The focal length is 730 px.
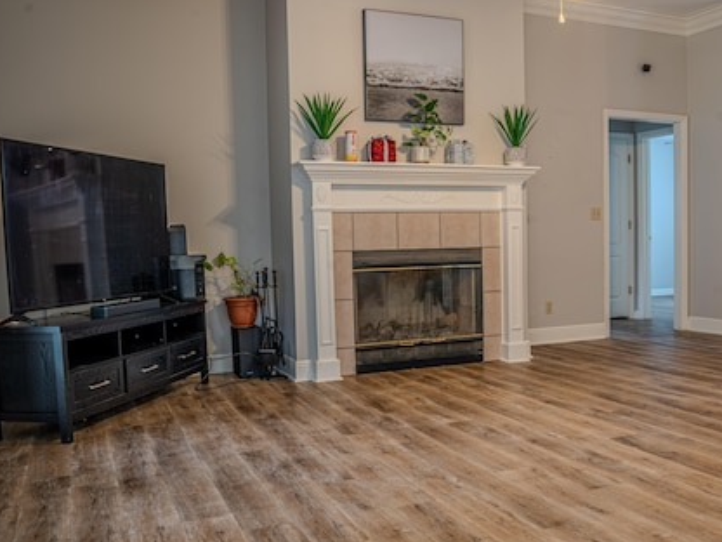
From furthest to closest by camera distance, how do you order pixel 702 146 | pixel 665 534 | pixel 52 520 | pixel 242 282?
pixel 702 146 → pixel 242 282 → pixel 52 520 → pixel 665 534

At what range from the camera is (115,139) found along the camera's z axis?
5.29 m

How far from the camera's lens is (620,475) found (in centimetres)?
279

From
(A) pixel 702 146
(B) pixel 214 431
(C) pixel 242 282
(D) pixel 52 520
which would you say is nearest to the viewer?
(D) pixel 52 520

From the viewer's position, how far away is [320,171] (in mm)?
5005

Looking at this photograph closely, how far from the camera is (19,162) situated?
12.8ft

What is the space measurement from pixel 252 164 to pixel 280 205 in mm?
441

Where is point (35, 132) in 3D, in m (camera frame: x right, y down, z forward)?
(-2.15, -0.91, 5.15)

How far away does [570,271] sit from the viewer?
6.50m

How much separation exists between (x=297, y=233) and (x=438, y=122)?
1.37 meters

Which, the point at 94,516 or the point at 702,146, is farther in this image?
the point at 702,146

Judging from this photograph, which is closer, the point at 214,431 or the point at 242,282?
the point at 214,431

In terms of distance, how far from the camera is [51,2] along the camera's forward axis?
519 centimetres

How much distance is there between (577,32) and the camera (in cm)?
653

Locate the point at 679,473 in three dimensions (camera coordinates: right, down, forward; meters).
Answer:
(1.27, 0.81, 2.77)

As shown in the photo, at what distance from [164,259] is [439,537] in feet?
10.6

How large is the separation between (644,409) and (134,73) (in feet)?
13.3

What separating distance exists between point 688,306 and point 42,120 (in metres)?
5.83

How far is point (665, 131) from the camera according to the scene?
7.95 metres

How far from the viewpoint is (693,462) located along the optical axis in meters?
2.89

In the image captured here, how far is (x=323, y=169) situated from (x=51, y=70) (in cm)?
193

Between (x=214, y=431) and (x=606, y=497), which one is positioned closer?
(x=606, y=497)

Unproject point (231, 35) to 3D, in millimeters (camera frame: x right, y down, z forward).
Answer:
(-926, -1706, 5528)
